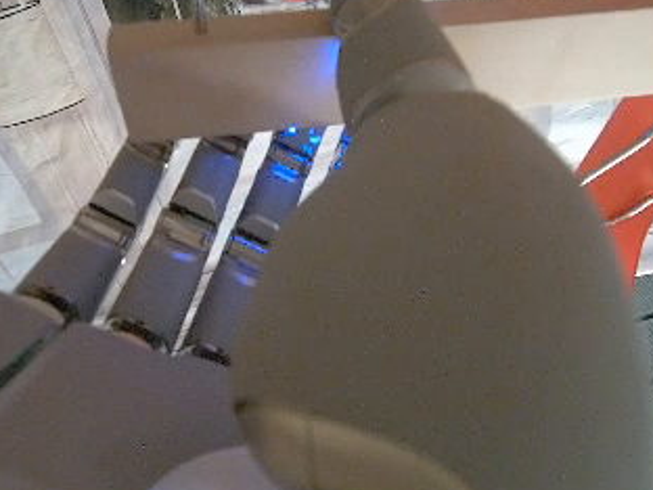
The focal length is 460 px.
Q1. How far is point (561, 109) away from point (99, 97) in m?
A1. 0.616 metres.

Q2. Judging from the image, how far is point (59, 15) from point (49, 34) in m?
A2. 0.023 metres.

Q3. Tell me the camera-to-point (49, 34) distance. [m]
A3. 0.474 metres.

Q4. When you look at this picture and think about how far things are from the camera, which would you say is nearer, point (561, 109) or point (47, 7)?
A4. Point (47, 7).

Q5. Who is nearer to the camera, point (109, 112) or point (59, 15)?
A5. Point (59, 15).

